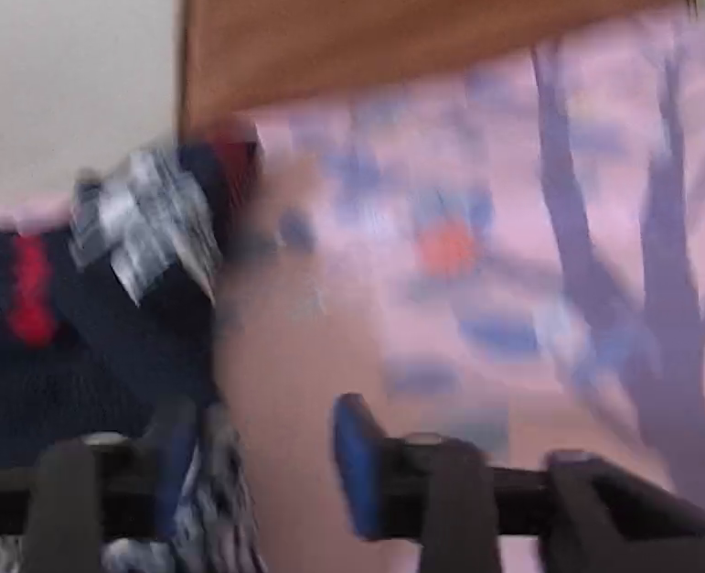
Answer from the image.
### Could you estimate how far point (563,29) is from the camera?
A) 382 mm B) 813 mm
A) 382 mm

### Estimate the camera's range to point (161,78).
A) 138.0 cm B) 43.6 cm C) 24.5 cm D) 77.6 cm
B) 43.6 cm

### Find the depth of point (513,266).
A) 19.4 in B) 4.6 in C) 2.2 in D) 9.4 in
D) 9.4 in

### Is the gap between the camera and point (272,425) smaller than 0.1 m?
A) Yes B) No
B) No

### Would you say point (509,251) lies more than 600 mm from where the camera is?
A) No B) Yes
A) No

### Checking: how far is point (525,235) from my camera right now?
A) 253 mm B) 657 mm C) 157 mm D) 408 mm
A) 253 mm

